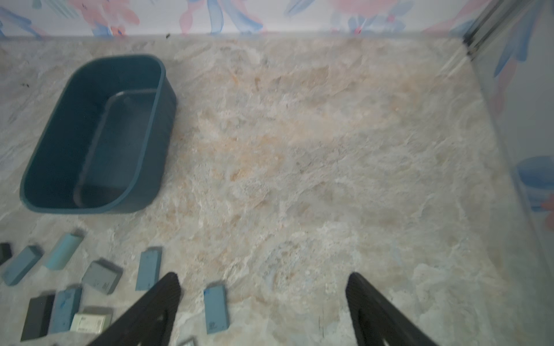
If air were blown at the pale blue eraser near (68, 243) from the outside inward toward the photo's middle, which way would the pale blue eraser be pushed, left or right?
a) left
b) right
b) right

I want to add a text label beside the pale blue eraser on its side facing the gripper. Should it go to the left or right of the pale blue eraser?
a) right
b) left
a) right

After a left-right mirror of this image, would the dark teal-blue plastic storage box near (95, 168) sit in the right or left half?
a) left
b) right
b) right

